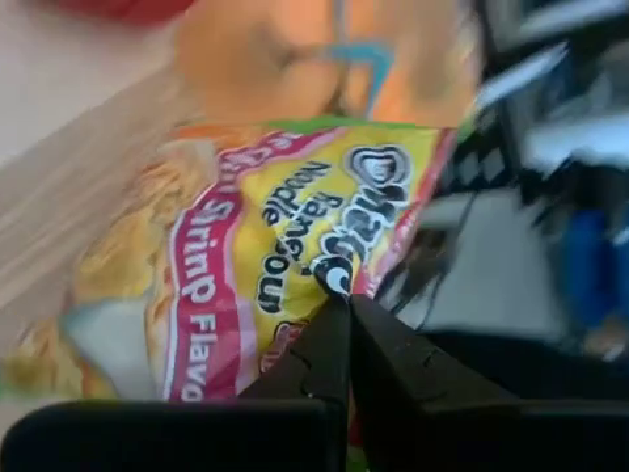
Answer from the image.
Tell me if the spot at (312, 286) is nearer to the camera than 20 cm. Yes or no?
yes
Distance from the spot at (312, 286) to the spot at (319, 165) (centimetres)? Digits only.
4.3
Is the separation between the spot at (319, 165) and the camera under 18 cm? Yes or no?
yes
how far apart the spot at (239, 332) and the spot at (19, 207)
Measure in centimetres. Digits only.
12.3
The spot at (19, 207) vs the spot at (147, 112), which is nearer the lens?
spot at (19, 207)
